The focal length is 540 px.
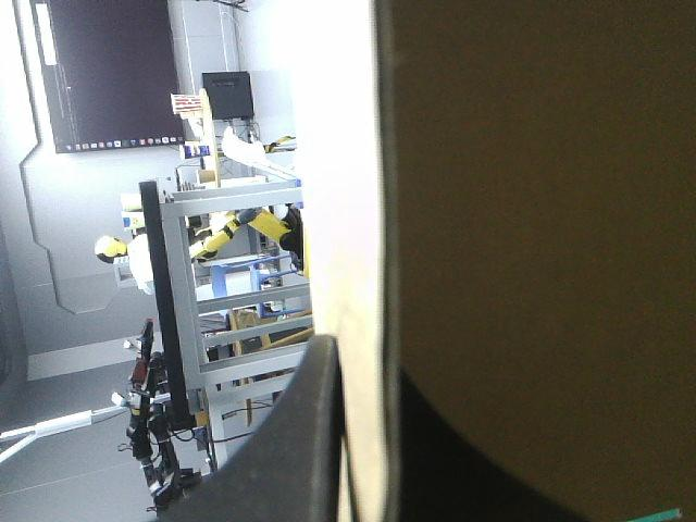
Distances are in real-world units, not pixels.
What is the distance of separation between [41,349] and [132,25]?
95.12 inches

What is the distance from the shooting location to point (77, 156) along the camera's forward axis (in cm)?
383.6

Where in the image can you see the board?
[522,218]

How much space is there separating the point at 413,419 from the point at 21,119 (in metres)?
4.32

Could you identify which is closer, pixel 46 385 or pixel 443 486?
pixel 443 486

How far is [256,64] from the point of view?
405.0 cm

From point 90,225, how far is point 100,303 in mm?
585

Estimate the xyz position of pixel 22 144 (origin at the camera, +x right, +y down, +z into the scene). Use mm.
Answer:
(-2202, -620, 3727)

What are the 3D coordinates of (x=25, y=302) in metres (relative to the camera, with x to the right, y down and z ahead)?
(-2.262, 0.489, 3.866)

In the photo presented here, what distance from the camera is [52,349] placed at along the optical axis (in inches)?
156.56

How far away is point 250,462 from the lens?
0.07 m

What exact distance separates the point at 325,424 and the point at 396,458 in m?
0.01

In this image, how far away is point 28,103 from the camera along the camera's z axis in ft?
12.13

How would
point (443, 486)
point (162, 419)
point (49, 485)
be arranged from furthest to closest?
point (49, 485)
point (162, 419)
point (443, 486)

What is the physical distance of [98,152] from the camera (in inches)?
152.78

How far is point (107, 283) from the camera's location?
3.99 m

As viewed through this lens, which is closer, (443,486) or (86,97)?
(443,486)

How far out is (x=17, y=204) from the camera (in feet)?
12.35
